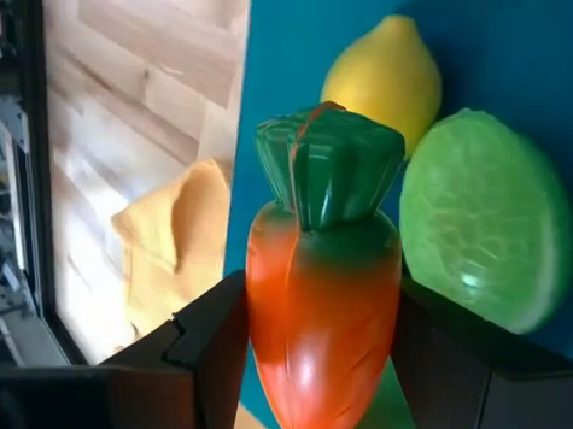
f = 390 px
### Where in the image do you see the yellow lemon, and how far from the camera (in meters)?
(x=385, y=77), 0.134 meters

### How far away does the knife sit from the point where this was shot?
I don't see any knife in this image.

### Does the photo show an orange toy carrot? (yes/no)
Yes.

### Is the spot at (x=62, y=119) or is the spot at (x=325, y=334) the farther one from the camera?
That would be the spot at (x=62, y=119).

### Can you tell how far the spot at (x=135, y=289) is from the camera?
That's 0.382 meters.

